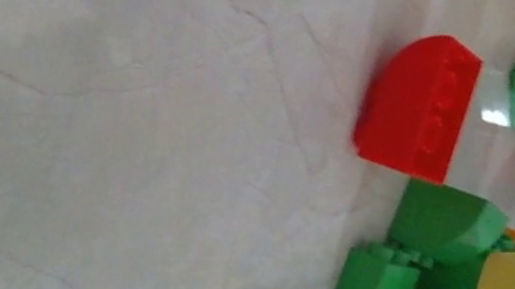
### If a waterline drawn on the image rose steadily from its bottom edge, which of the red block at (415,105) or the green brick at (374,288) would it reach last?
the red block

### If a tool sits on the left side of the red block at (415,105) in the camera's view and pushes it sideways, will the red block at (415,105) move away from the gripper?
yes

